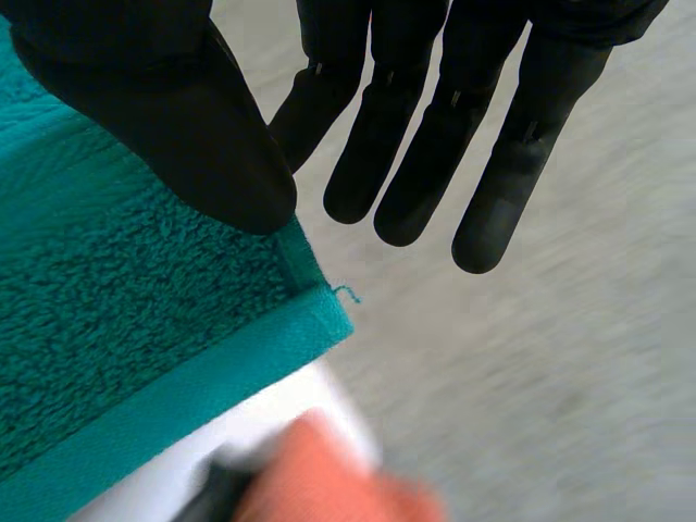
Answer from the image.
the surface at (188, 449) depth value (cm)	32.2
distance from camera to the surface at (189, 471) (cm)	31.2
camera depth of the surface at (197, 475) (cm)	31.7
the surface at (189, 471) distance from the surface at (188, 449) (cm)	1.6
